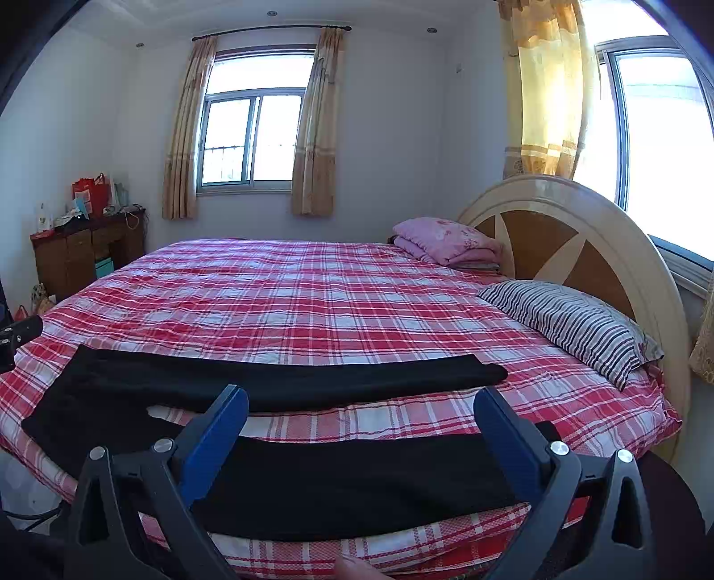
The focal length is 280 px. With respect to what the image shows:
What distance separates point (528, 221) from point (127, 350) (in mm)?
1599

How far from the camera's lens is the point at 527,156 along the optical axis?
1.075 meters

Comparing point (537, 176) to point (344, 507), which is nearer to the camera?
point (344, 507)

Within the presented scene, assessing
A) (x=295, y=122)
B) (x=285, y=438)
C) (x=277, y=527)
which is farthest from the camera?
(x=295, y=122)

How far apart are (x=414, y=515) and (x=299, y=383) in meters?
0.237

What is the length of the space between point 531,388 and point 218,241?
1.463 m

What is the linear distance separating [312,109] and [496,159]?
1.471m

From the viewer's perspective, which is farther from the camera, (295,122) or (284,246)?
(295,122)

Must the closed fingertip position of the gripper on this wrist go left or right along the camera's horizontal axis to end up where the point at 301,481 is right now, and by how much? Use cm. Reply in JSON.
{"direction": "left", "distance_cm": 5.8}

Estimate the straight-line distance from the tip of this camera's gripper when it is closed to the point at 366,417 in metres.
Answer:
0.225

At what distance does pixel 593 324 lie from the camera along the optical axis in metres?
0.496

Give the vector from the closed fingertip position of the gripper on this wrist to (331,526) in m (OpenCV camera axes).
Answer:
(-0.025, 0.158, 0.055)

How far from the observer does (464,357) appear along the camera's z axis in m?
0.495

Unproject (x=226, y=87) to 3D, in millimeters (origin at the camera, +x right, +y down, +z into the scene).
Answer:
(-1137, -1887, 1591)

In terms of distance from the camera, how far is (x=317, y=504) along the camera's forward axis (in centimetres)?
20.6

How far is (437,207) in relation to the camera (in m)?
2.266

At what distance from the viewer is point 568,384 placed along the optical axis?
1.250 ft

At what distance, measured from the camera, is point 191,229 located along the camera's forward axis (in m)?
1.968

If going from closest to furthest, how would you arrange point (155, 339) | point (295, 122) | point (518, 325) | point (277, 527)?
point (277, 527), point (155, 339), point (518, 325), point (295, 122)

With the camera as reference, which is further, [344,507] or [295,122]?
[295,122]

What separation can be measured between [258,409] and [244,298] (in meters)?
0.394

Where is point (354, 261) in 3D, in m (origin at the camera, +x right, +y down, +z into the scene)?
(-0.017, -0.196, 1.188)

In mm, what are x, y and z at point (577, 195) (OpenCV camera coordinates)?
(945, -480, 833)

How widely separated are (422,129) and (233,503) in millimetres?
2715

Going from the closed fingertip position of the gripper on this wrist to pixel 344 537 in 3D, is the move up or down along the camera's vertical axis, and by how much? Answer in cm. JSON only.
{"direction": "down", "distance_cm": 16.5}

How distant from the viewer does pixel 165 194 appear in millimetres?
1713

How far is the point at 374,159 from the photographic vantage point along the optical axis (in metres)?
2.128
